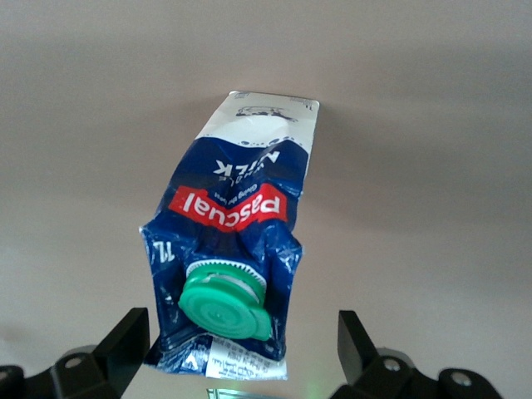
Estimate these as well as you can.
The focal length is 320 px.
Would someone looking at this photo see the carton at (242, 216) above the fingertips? Yes.
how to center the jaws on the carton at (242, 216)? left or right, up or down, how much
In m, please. 0.000 m to the left and 0.056 m up to line up with the carton at (242, 216).
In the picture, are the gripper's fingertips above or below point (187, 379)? In the picture, the gripper's fingertips are above point (187, 379).
